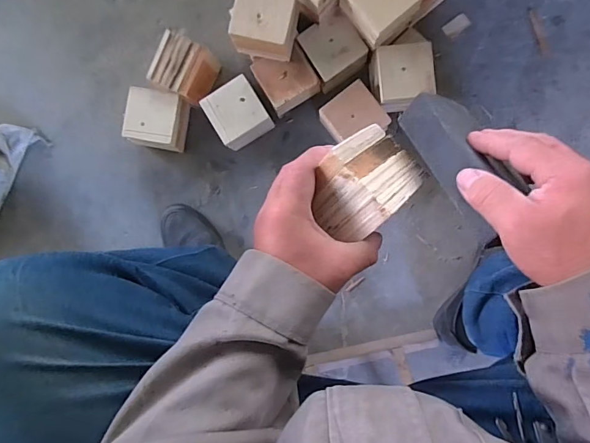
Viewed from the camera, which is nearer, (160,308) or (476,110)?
(160,308)

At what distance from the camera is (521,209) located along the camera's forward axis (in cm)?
27.9

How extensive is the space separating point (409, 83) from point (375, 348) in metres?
0.473

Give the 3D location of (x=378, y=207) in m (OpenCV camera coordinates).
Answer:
(0.067, -0.011, 0.334)

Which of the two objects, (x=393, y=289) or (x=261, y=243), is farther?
(x=393, y=289)

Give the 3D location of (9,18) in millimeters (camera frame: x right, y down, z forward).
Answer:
(-605, -431, 892)

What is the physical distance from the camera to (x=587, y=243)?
0.861 ft

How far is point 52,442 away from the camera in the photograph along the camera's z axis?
1.077ft

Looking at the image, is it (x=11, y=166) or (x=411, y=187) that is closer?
(x=411, y=187)

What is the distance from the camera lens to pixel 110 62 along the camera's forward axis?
2.816 ft

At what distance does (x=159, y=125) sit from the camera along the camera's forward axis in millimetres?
757

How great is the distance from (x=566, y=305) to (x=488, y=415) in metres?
0.141

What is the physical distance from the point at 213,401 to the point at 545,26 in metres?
0.834

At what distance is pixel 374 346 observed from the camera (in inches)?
30.24

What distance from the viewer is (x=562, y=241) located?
10.51 inches

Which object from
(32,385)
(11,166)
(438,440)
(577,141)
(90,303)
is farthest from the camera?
(11,166)

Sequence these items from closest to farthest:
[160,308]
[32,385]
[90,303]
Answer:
[32,385] → [90,303] → [160,308]

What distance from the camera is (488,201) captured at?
0.967 feet

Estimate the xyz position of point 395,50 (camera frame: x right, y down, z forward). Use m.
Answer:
(0.171, -0.289, 0.701)

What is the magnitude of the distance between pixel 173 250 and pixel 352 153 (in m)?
0.382

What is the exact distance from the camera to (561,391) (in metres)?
0.288

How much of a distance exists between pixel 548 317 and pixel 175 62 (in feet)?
2.245

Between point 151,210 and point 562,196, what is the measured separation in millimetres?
726
